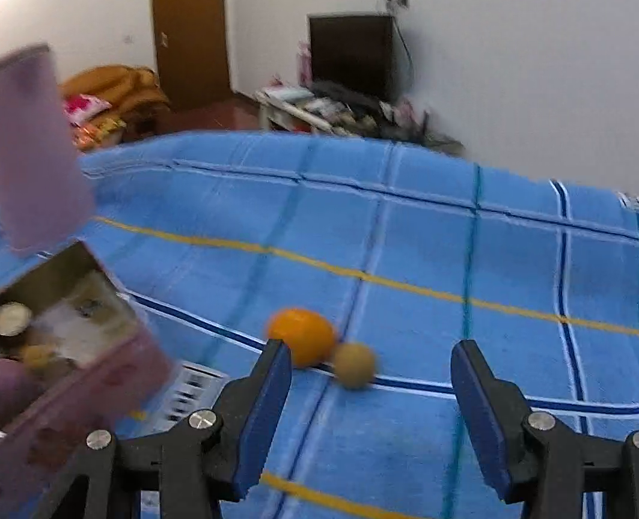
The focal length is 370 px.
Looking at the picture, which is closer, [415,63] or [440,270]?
[440,270]

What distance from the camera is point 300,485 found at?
156 millimetres

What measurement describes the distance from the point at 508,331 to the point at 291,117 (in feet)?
6.768

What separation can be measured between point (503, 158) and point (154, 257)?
4.477 ft

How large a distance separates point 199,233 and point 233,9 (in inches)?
166.19

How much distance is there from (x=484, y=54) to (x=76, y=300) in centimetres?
148.9

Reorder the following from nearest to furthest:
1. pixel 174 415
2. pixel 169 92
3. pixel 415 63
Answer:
pixel 174 415 < pixel 415 63 < pixel 169 92

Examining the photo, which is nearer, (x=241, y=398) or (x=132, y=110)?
(x=241, y=398)

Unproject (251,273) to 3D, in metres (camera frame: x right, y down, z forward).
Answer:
(-0.053, 0.010, 0.283)

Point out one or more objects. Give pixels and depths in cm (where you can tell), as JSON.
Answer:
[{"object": "tin", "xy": [64, 397]}, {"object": "small brown fruit", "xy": [354, 365], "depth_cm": 19.5}]

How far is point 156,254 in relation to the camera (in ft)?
1.060

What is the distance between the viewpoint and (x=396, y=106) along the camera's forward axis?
161.7 cm

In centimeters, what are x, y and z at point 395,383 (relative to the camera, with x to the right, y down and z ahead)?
(4.3, 7.2, 20.1)

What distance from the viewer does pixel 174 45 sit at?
136.30 inches

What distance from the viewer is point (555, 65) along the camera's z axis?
3.055 ft

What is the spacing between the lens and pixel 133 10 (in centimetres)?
301.1

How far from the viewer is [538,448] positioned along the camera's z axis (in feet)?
0.200

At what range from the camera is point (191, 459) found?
65 mm
